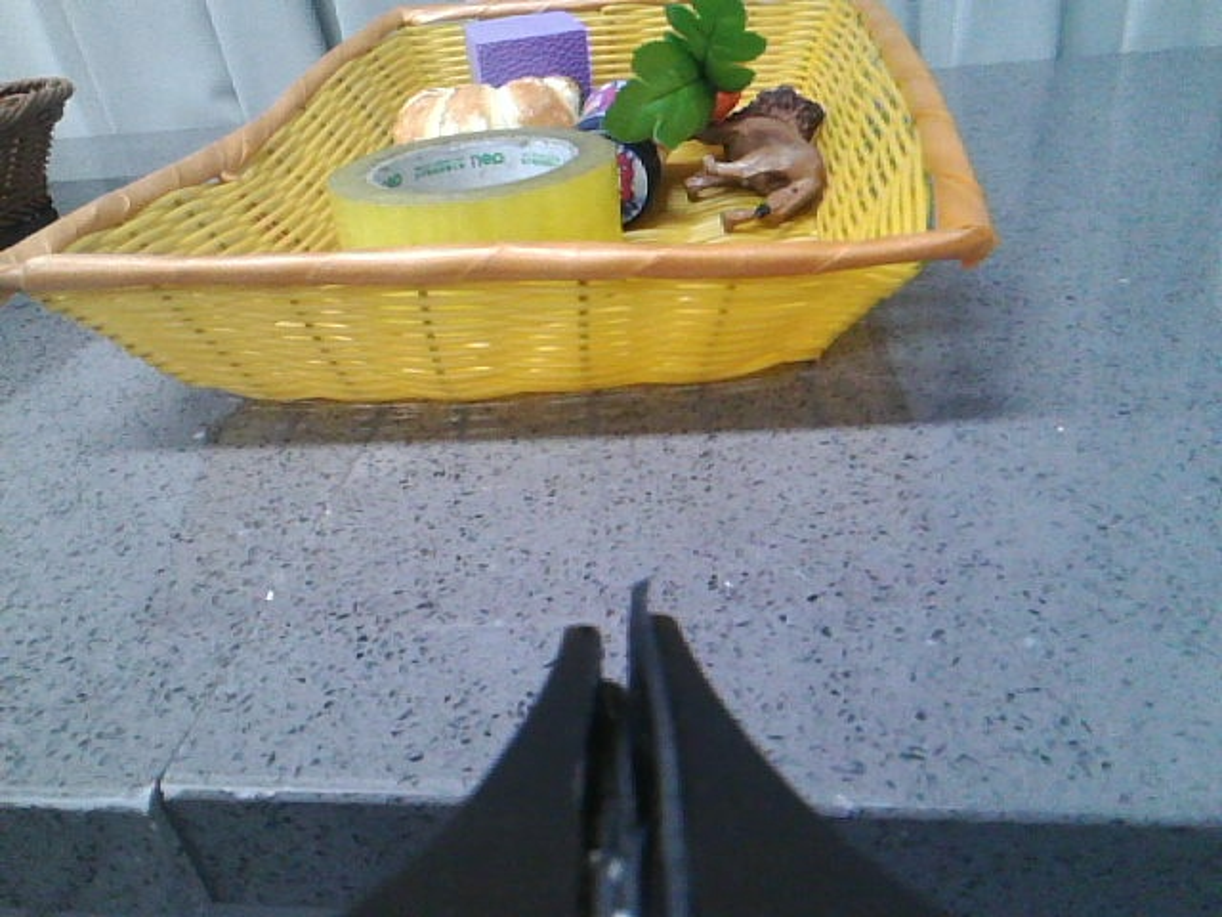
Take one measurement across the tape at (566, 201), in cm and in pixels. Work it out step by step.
True size ≈ 10.5 cm
Edges: (331, 192), (617, 182)
Apparent size = √((617 − 331)² + (192 − 182)²) = 286 px
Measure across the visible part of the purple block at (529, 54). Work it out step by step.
True size ≈ 6.3 cm
Edges: (468, 54), (589, 54)
Apparent size = 589 − 468 = 121 px
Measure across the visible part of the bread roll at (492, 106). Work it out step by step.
True size ≈ 9.3 cm
Edges: (398, 116), (579, 98)
Apparent size = √((579 − 398)² + (116 − 98)²) = 182 px
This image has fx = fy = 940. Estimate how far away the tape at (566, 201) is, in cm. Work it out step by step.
Distance = focal length × true size ÷ apparent size = 940 × 10.5 ÷ 286 = 34.5 cm
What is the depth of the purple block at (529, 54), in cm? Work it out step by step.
Distance = focal length × true size ÷ apparent size = 940 × 6.3 ÷ 121 = 48.9 cm
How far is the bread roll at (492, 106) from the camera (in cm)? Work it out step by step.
Distance = focal length × true size ÷ apparent size = 940 × 9.3 ÷ 182 = 48.0 cm
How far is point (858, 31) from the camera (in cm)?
46.2
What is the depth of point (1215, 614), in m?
0.208
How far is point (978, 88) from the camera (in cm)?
62.6
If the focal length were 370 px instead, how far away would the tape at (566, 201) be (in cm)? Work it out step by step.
Distance = focal length × true size ÷ apparent size = 370 × 10.5 ÷ 286 = 13.6 cm
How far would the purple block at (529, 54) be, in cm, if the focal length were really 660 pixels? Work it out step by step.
Distance = focal length × true size ÷ apparent size = 660 × 6.3 ÷ 121 = 34.4 cm
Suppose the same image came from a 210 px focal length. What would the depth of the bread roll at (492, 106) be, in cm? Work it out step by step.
Distance = focal length × true size ÷ apparent size = 210 × 9.3 ÷ 182 = 10.7 cm
